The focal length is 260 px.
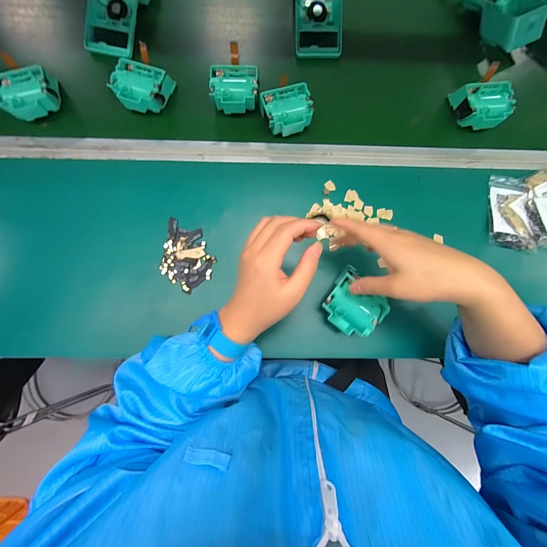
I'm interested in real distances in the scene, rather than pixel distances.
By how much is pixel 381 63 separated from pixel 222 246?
1.432 feet

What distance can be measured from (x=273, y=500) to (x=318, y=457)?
1.84 inches

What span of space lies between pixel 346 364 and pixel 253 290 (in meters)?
0.30

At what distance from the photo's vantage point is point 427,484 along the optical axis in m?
0.23

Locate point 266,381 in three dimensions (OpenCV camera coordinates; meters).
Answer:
(-0.009, 0.141, 0.341)

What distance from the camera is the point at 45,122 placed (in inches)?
17.24

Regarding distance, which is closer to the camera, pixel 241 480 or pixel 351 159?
pixel 241 480

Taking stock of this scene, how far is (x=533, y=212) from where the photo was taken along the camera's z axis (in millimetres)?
406

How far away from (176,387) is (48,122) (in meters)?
0.49

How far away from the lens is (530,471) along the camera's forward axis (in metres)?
0.24

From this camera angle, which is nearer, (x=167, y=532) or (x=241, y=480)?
(x=167, y=532)

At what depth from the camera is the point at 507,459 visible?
10.28 inches

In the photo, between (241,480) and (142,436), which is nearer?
(241,480)

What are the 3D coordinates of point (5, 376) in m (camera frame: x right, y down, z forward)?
(-0.526, 0.202, 0.512)

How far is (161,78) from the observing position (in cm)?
41.0

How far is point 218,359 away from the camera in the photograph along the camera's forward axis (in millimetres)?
285

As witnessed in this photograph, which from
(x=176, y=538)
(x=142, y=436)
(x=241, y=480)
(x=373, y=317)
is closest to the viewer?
(x=176, y=538)

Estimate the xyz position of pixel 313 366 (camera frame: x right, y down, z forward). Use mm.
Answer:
(70, 164, 463)

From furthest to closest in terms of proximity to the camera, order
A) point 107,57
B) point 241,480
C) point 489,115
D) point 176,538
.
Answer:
point 107,57 > point 489,115 > point 241,480 > point 176,538

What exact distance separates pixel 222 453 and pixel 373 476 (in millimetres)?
133

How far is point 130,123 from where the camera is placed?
450 millimetres

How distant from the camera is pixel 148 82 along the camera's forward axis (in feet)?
1.36

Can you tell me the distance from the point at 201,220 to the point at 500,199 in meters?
0.48
